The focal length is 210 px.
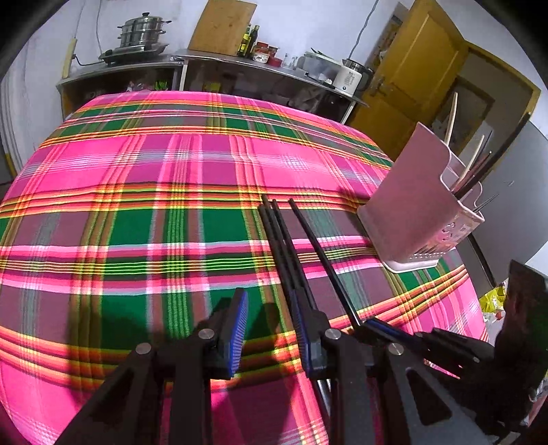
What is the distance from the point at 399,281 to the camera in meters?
0.201

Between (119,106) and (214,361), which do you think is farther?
(119,106)

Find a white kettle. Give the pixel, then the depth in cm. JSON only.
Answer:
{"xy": [352, 76], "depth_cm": 88.9}

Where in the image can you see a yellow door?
[420,68]

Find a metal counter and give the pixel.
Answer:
[219, 59]

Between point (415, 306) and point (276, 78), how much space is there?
150.4 cm

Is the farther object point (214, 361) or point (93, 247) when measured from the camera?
point (93, 247)

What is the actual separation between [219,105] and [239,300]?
37.6 cm

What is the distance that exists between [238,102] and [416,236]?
0.409 metres

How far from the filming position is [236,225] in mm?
177

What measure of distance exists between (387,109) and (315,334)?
5.663ft

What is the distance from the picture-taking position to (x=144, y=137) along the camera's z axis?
21.0 cm

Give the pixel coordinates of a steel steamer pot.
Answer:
[143, 31]

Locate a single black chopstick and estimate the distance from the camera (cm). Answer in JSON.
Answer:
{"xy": [318, 253], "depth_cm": 18.6}

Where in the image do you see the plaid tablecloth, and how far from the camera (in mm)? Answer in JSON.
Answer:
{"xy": [137, 170], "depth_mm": 174}

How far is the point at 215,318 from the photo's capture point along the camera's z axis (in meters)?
0.091

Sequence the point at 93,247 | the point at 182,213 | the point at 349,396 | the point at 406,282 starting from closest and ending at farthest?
the point at 349,396 < the point at 93,247 < the point at 182,213 < the point at 406,282

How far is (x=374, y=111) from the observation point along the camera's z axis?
1.193 m

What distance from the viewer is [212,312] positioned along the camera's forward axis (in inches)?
5.06

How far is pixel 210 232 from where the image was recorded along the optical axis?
0.164m

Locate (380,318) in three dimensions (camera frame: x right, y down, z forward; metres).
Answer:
(0.099, 0.072, 0.164)

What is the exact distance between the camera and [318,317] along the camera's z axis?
0.300ft

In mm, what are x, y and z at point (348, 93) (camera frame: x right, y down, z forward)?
(467, -886, 984)
